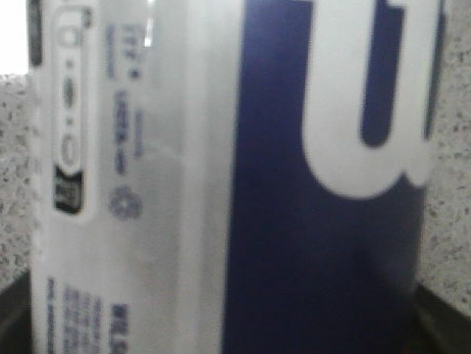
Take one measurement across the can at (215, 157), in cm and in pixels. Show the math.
Physical size ~ 5.7 cm
Endpoints: (35, 157), (428, 157)
Apparent size = 428 - 35 = 393 px
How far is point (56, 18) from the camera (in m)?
0.066
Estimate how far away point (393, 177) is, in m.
0.070
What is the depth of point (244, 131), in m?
0.061
